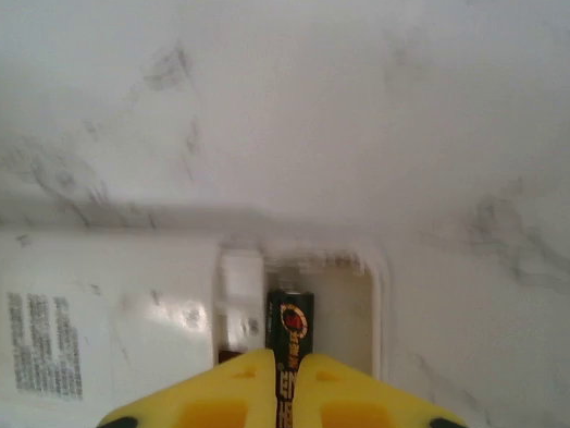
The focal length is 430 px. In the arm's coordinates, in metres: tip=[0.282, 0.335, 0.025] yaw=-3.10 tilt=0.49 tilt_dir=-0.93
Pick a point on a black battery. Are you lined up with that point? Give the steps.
Black battery: pixel (288, 331)
Spot straight below the gripper: (300, 354)
Gap right in the picture: about 0.000 m
Gap up in the picture: about 0.009 m
Picture right, in the arm's axes = (cos(yaw), sin(yaw)) = (cos(-3.10), sin(-3.10)) = (-0.999, -0.042)
Picture up, in the arm's axes = (-sin(yaw), cos(yaw)) = (0.042, -0.999)
Move = gap right * picture right + gap up * picture up = 0.000 * (-0.999, -0.042) + 0.009 * (0.042, -0.999) = (0.000, -0.009) m
New position = tip + move = (0.282, 0.335) + (0.000, -0.009) = (0.282, 0.326) m
Distance to move = sqrt(0.000^2 + (-0.009)^2) = 0.009 m
Lined up (within 0.02 m)? 0.009 < 0.02, so yes
